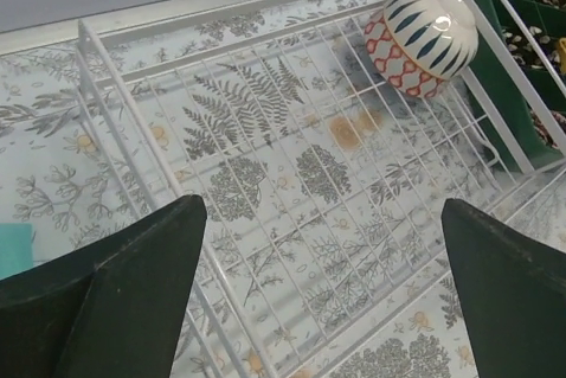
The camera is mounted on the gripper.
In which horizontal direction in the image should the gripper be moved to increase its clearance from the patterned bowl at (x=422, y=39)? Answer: left
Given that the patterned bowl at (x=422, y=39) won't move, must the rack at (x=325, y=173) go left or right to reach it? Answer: right
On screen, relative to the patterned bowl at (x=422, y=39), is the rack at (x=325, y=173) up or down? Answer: down
